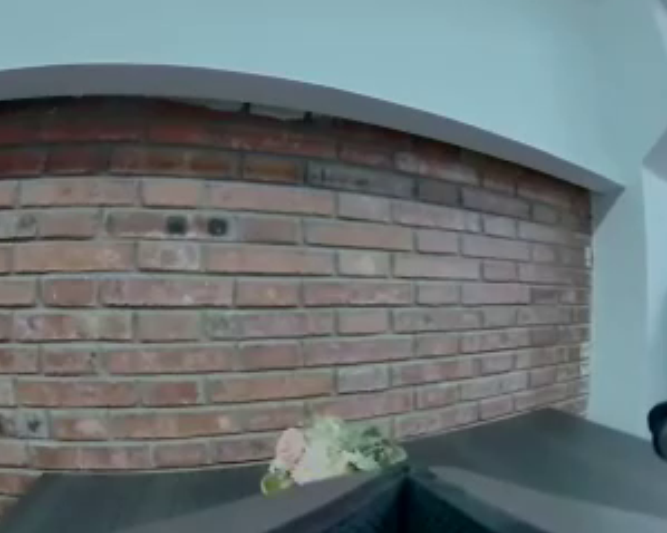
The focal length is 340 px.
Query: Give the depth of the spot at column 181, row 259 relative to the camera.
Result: Roughly 0.599 m.
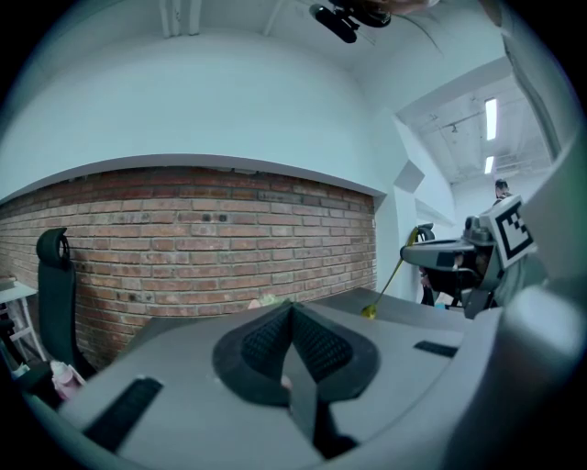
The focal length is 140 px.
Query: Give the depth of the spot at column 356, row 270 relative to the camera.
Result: Roughly 0.889 m.
